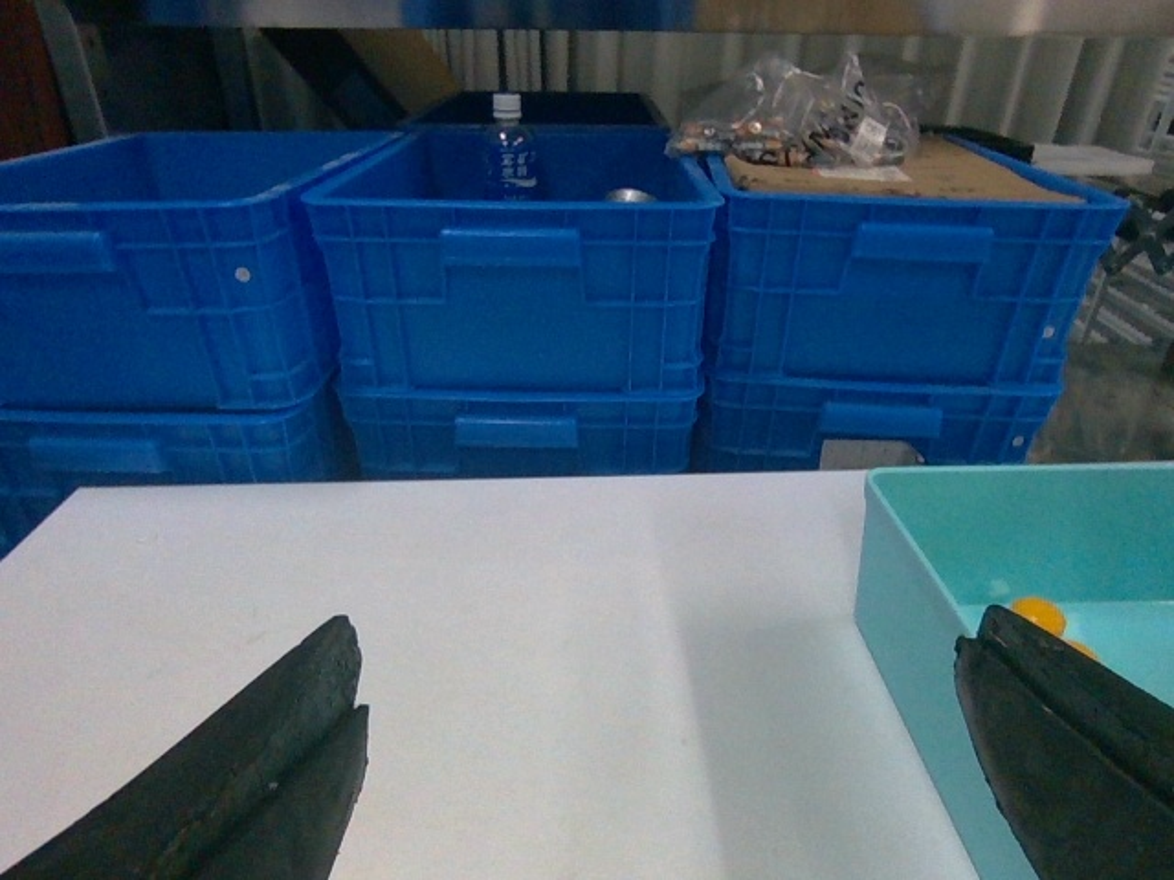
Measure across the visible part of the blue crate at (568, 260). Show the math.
True span ≈ 28.6 cm
Opposite edges: (327, 260), (707, 260)
Span in the image = 707 - 327 = 380 px
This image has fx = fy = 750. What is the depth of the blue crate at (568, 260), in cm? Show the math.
Distance from the camera = focal length × true span / span in the image = 750 × 28.6 / 380 = 56.4 cm
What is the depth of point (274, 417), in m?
0.57
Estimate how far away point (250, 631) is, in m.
0.45
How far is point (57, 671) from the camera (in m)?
0.42
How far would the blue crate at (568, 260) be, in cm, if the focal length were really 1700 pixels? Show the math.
Distance from the camera = focal length × true span / span in the image = 1700 × 28.6 / 380 = 127.9 cm
